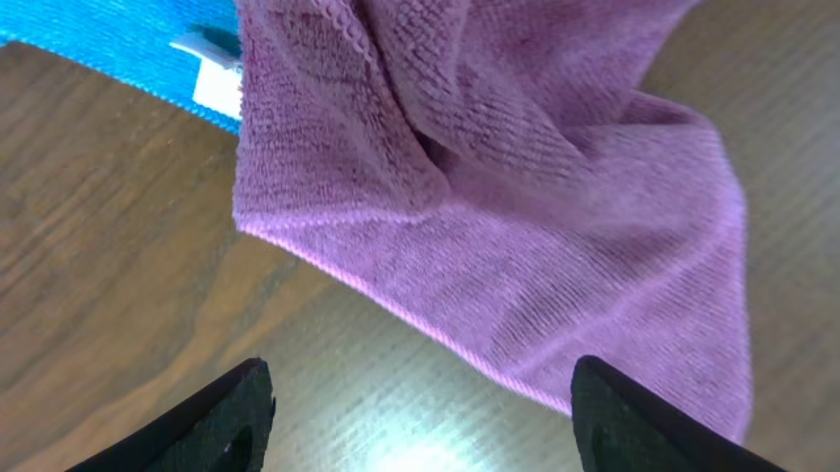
The arm's lateral step to align the jaws with the blue cloth @ (112, 34) is 0.104m left.
Looking through the wrist camera, the vertical separation between the gripper's forward line and the blue cloth @ (112, 34) is 0.073m up.
The hand-frame displacement from the fingertips to the purple cloth @ (389, 181) is 0.008m left, 0.032m up and 0.054m forward.
The approach depth from the fingertips to the blue cloth @ (112, 34) is about 0.086m.
